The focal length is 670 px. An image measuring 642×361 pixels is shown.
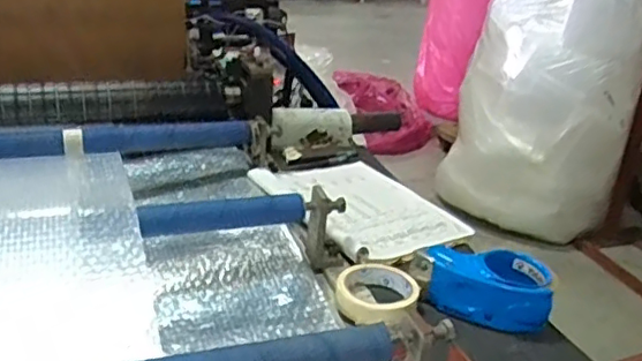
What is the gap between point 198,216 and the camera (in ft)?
2.489

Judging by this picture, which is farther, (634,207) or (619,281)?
(634,207)

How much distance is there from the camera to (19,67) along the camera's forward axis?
1149 millimetres

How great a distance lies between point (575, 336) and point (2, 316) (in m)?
2.275

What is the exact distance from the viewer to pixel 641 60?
2.210 m

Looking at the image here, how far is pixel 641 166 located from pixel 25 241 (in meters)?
2.472

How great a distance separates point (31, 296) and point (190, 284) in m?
0.203

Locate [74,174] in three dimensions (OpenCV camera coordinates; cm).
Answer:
(-32.1, -0.7, 86.5)

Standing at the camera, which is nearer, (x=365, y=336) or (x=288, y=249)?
(x=365, y=336)

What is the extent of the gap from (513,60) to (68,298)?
206.8cm

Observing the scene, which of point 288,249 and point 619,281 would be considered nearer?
point 288,249

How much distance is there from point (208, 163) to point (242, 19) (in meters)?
0.295

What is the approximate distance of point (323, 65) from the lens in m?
2.051

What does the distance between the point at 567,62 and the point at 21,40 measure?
1.731 m

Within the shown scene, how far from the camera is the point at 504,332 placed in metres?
0.746

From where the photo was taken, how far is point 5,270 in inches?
24.81

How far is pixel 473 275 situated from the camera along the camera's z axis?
74.6 centimetres

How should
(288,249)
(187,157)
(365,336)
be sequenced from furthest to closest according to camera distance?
(187,157), (288,249), (365,336)

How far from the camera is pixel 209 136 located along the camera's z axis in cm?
100.9

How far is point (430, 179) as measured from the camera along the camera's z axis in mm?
2893

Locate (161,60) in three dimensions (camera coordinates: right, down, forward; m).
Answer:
(-0.287, -0.216, 1.203)

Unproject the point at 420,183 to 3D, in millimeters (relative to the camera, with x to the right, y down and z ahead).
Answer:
(428, 15, 2888)

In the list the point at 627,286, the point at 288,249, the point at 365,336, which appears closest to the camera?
the point at 365,336
